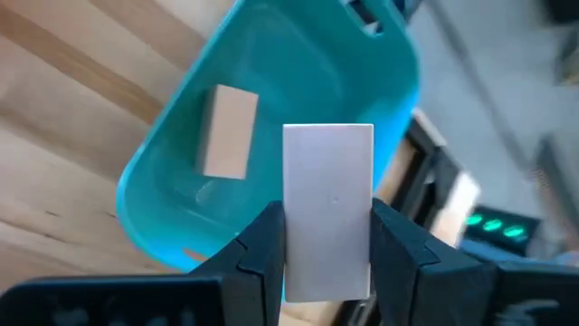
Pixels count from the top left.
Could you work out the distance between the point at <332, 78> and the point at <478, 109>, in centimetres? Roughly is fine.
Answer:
224
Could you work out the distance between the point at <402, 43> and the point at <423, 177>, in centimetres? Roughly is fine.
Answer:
18
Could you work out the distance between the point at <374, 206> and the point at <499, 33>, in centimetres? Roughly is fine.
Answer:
270
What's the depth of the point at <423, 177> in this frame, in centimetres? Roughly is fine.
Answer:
35
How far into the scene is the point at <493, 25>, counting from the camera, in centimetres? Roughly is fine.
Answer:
206
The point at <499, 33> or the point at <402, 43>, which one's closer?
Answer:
point at <402, 43>
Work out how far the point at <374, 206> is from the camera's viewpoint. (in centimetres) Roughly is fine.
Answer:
10
